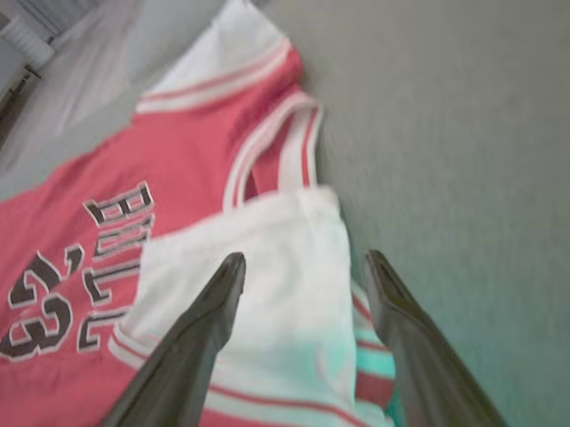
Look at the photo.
> How far apart are pixel 547,389 and pixel 27,36 in real space, point to point?
146.1in
> Give me the range from the camera to pixel 408,83.
7.0in
> depth from camera for pixel 535,55
6.1in
> distance from camera to pixel 547,258?
4.4in
> How far is pixel 547,389 from me, looking through this camera?
3.7in
